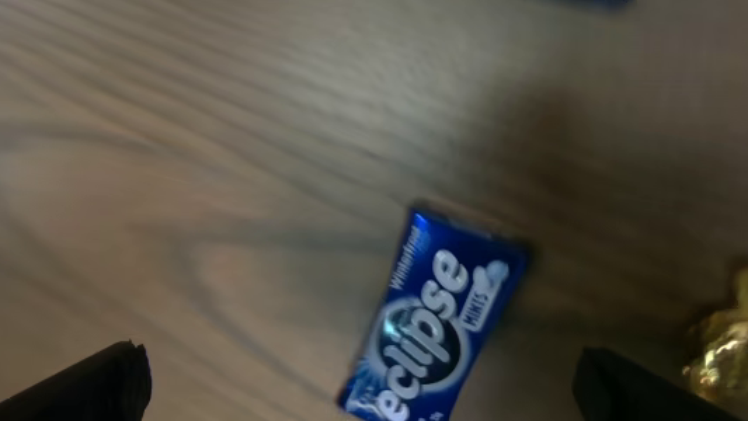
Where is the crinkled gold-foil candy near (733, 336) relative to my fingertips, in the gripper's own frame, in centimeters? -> Right by 10.8 centimeters; down by 2.4 centimeters; forward by 3.0 centimeters
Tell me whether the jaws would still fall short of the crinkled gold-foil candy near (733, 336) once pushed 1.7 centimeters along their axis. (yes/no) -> Yes
